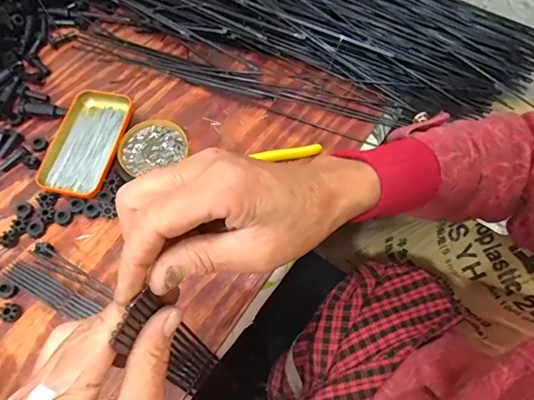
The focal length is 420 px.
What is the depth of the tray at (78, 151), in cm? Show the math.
Edges: (109, 92), (62, 194)
True span ≈ 13.8 cm
Apparent span = √((109 − 62)² + (194 − 92)²) = 112 px
Depth = focal length × true span ÷ apparent span = 420 × 13.8 ÷ 112 = 51.8 cm
